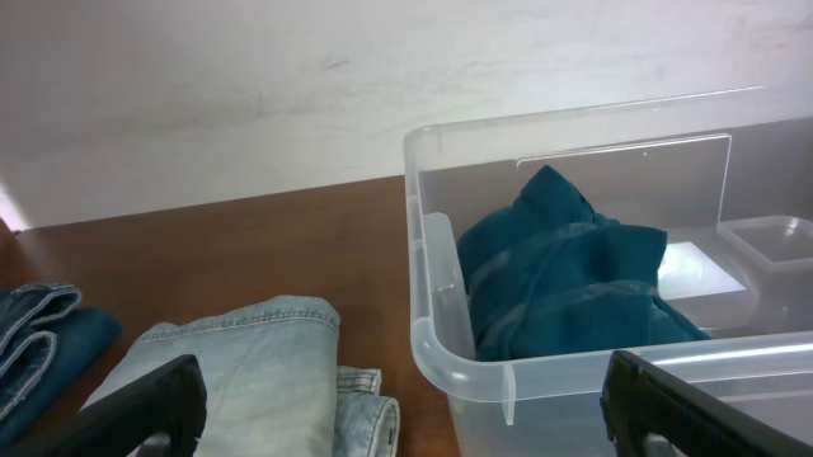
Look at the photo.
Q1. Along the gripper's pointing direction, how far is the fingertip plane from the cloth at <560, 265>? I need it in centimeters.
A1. 16.8 cm

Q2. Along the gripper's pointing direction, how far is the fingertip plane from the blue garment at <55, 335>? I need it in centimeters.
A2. 16.4 cm

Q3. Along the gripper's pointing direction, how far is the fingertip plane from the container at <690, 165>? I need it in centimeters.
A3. 29.3 cm

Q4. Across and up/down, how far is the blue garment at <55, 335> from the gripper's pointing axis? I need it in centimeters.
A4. 25.9 cm left, then 13.0 cm down

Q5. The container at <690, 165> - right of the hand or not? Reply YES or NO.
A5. YES

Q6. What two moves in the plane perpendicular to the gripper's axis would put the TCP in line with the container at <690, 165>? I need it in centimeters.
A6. 25.9 cm right, then 4.0 cm down

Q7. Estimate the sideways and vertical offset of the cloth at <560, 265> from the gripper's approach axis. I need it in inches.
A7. 4.1 in right, then 2.8 in down

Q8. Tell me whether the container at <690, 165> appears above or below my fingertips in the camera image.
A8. above

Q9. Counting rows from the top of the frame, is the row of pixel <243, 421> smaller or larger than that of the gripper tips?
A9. larger

